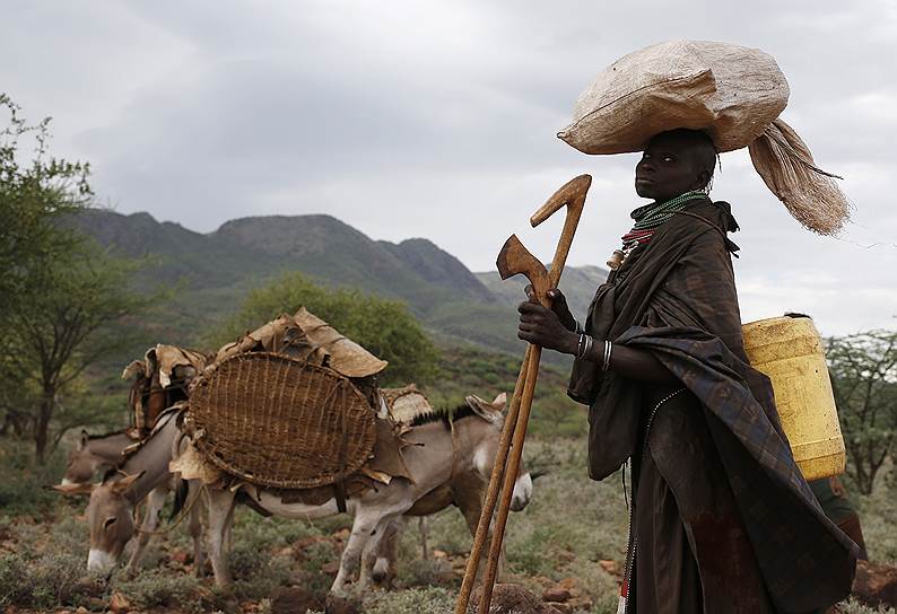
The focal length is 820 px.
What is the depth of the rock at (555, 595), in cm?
678.5
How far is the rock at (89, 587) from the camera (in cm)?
631.4
